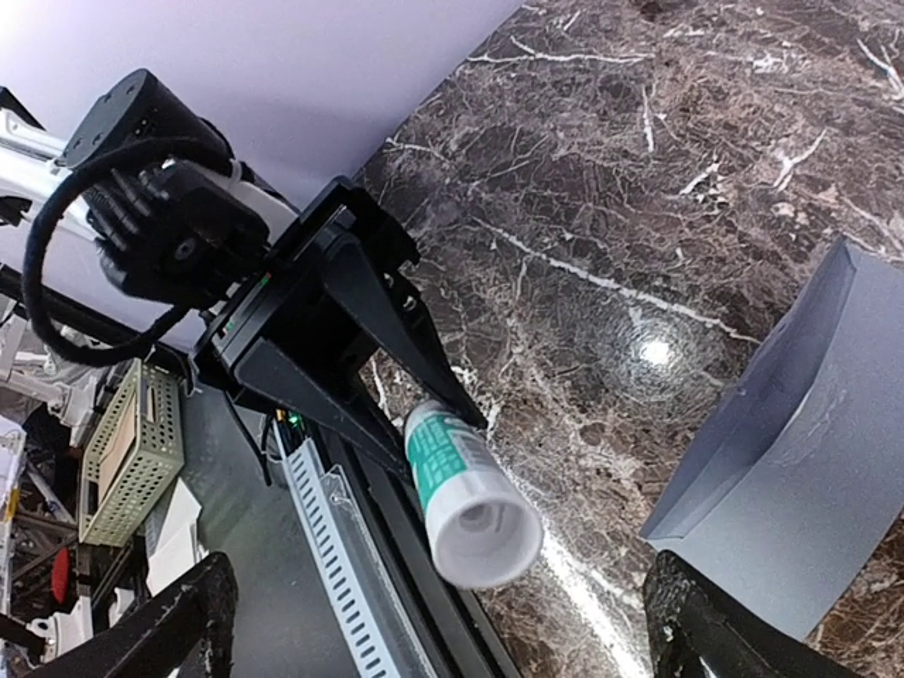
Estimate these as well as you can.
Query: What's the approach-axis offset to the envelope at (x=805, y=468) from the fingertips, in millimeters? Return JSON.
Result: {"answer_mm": 90}
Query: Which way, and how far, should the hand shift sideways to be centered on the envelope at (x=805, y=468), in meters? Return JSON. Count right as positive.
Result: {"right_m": 0.19}
